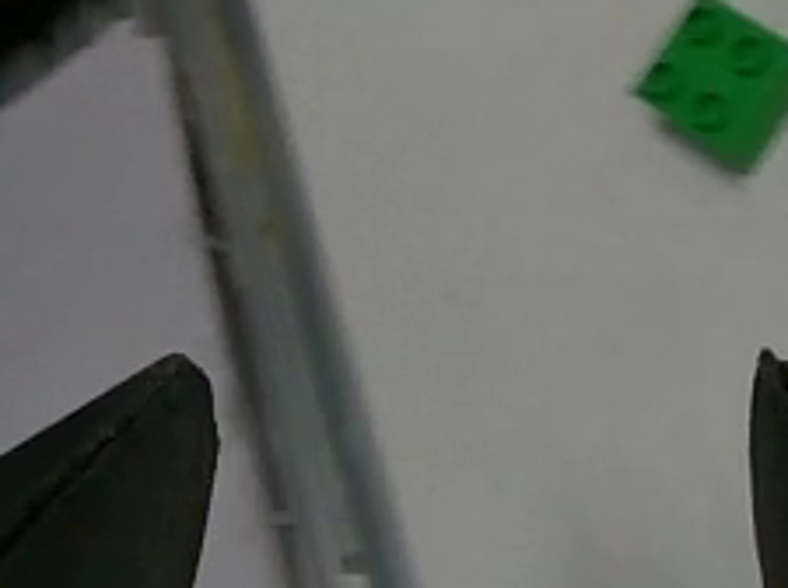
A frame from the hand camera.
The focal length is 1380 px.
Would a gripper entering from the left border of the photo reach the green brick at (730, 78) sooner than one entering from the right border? no
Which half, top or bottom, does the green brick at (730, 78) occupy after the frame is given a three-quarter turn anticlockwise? bottom
